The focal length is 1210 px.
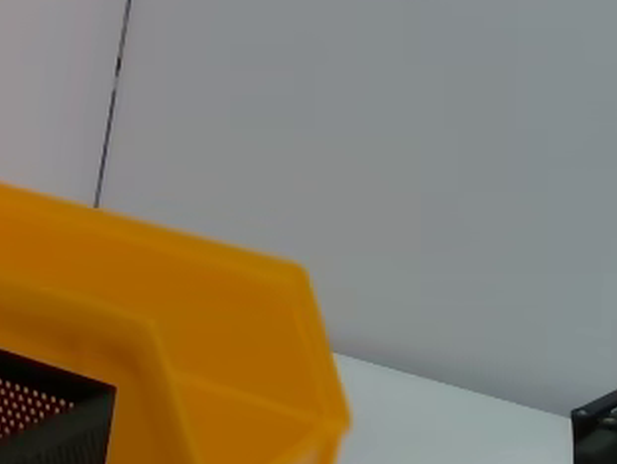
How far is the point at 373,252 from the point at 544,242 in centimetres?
11.4

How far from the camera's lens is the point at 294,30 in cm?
82.4

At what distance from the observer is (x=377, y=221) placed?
0.83 m

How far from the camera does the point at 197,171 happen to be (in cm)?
85.4

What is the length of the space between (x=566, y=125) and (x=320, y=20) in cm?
17.7

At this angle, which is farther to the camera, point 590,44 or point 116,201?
point 116,201

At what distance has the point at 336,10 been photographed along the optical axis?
0.81 metres

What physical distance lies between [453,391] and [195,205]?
0.23 meters

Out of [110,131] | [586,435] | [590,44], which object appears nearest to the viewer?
[586,435]

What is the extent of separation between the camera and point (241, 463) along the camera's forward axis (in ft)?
1.67

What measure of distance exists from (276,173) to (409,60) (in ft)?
0.39

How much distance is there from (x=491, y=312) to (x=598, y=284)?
0.236 feet

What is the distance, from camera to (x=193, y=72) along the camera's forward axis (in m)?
0.85

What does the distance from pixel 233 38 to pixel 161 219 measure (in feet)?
0.45

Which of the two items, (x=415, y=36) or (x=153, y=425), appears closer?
(x=153, y=425)

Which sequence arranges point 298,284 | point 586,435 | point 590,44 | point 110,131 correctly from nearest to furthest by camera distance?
1. point 586,435
2. point 298,284
3. point 590,44
4. point 110,131

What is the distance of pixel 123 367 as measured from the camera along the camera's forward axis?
38.8 cm

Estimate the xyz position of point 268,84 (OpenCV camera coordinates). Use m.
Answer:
(-0.027, -0.101, 0.833)

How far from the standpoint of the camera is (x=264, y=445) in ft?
1.66

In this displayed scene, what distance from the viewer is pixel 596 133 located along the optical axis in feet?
2.57

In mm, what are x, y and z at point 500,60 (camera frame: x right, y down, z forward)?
(124, -111, 793)

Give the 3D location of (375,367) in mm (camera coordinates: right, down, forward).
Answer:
(46, 92, 815)

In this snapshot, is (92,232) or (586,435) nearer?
(586,435)
